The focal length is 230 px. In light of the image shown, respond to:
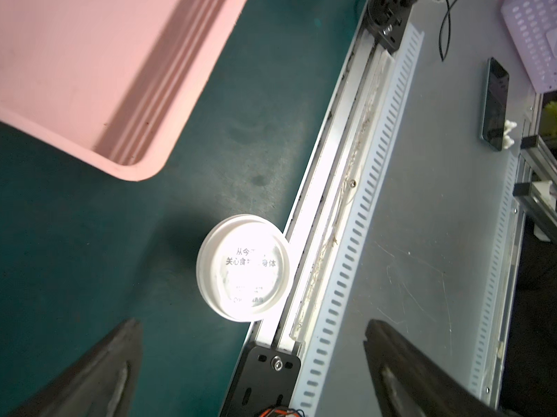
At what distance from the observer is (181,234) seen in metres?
0.208

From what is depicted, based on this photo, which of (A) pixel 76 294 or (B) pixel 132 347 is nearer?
(B) pixel 132 347

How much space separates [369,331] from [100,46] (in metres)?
0.261

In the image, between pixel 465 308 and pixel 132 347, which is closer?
pixel 132 347

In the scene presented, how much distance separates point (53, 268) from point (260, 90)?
238 millimetres

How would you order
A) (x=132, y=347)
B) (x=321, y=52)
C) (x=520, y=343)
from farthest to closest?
(x=520, y=343), (x=321, y=52), (x=132, y=347)

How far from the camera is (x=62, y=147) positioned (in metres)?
0.103

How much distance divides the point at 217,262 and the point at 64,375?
8.9 cm

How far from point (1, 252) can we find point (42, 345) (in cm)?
7.0

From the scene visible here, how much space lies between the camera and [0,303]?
146 millimetres

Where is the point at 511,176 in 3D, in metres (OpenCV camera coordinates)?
(0.489, -0.065, 0.547)

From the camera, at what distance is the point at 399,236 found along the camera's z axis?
1.184 ft

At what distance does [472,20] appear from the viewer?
47.6cm

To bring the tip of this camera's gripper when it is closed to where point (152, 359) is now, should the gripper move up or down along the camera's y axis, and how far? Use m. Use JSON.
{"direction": "down", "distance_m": 0.075}

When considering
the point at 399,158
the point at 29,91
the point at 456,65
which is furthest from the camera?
the point at 456,65

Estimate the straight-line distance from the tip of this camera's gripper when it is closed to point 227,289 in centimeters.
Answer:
6.0

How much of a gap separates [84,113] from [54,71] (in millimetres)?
34

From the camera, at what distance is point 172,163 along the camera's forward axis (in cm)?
20.4

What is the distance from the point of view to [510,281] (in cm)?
53.9

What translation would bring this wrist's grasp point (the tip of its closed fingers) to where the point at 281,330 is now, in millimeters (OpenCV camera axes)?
(11, 77, 164)

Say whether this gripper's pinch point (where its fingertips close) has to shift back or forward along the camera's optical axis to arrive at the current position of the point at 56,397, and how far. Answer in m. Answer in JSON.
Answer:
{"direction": "back", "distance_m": 0.041}

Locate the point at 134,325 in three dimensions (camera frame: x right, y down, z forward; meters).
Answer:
(-0.058, 0.044, 0.089)

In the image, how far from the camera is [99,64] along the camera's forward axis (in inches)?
6.80

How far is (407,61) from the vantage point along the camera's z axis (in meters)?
0.376

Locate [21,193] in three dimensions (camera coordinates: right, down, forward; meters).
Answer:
(-0.187, -0.010, 0.151)

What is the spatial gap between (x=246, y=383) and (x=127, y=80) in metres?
0.283

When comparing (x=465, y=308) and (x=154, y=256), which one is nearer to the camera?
(x=154, y=256)
